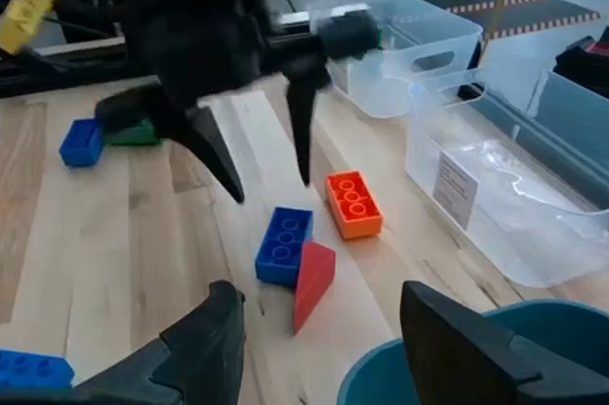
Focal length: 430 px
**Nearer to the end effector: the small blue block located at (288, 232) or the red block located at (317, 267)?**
red block

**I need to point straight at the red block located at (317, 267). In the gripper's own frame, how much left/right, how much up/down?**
1.5 cm to the right, then 7.2 cm down

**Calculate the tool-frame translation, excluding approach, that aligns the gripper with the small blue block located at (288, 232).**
0.5 cm to the left, then 6.3 cm down

